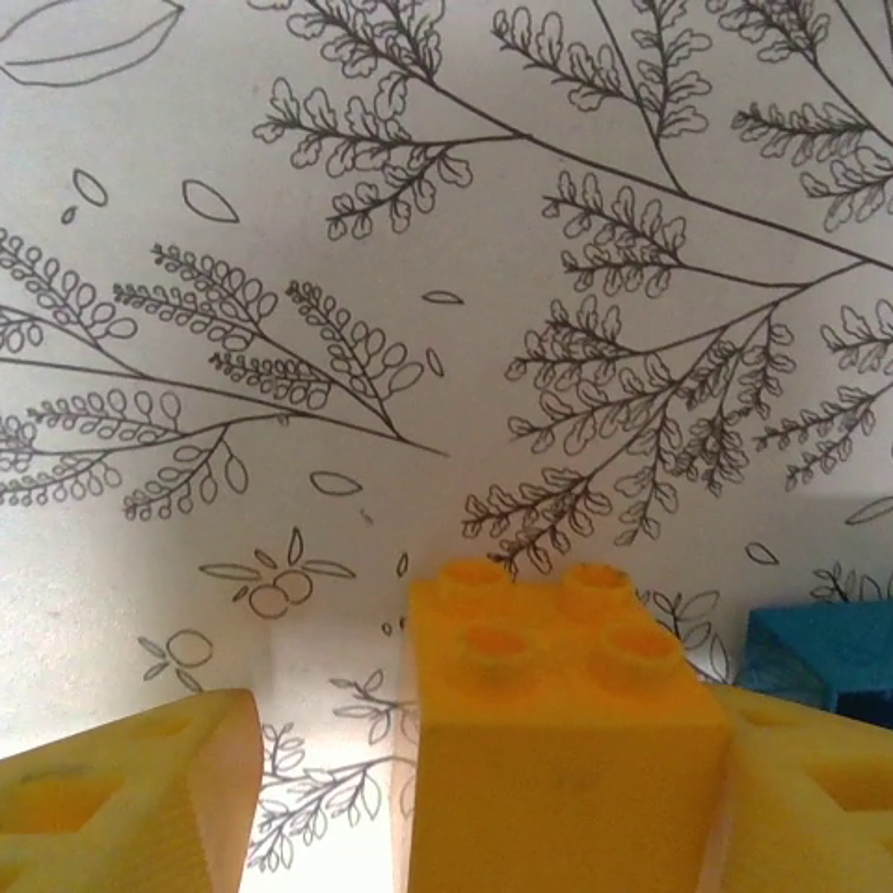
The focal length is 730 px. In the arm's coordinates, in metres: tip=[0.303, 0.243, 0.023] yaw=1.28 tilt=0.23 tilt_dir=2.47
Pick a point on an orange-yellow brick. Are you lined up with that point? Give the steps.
Orange-yellow brick: at (573, 739)
Where the gripper would land: (466, 722)
Error right in the picture ≈ 0.009 m
Error up in the picture ≈ 0.013 m, ignoring height (the point only appears below the landing spot because of the viewpoint)
Picture right, in the arm's axes = (cos(yaw), sin(yaw)) = (cos(1.28), sin(1.28)) = (0.287, 0.958)
Picture up, in the arm's axes = (-sin(yaw), cos(yaw)) = (-0.958, 0.287)
Move = error right · picture right + error up · picture up = 0.009 · (0.287, 0.958) + 0.013 · (-0.958, 0.287) = (-0.010, 0.012) m
New position = tip + move = (0.303, 0.243) + (-0.010, 0.012) = (0.293, 0.255) m
Length of the move = √((-0.010)² + 0.012²) = 0.016 m
Lined up (within 0.02 m)? 0.016 < 0.02, so yes
